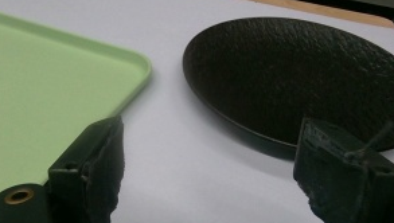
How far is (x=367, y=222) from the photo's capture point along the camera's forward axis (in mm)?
71

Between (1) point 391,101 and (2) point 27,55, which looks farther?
(2) point 27,55

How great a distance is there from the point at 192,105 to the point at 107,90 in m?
0.079

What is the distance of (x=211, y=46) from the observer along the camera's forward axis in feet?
0.993

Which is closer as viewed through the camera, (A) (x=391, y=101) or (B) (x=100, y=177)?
(B) (x=100, y=177)

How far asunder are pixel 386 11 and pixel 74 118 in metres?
1.922

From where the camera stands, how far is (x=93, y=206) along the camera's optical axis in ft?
0.231

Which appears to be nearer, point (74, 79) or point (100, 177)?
point (100, 177)

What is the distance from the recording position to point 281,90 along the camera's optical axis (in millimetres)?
266

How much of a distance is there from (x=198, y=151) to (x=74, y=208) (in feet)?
0.498

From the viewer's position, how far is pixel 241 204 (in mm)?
184

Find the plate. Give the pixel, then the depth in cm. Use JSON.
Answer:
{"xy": [307, 78], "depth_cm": 28.3}

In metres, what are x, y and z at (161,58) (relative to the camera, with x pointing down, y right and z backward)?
(-0.056, -0.037, -0.310)

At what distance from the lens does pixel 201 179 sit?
0.197 meters

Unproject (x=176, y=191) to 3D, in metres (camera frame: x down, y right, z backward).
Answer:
(0.052, -0.013, -0.188)

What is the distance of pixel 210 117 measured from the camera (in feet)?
0.803

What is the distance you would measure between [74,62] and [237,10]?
9.48 inches

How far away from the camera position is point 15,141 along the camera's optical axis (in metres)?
0.208
